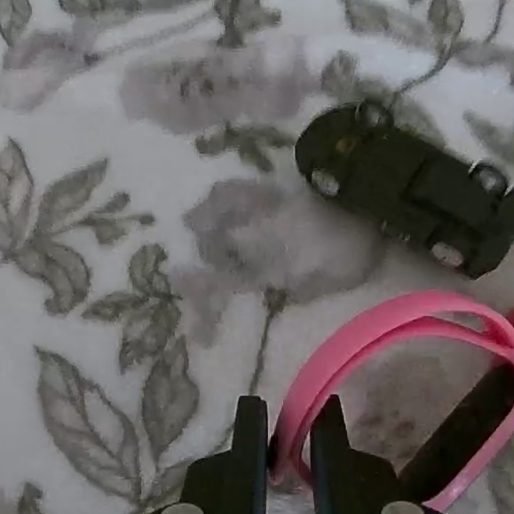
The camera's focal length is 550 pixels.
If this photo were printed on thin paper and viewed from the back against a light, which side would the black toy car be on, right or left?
left
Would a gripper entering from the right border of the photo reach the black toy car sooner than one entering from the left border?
yes
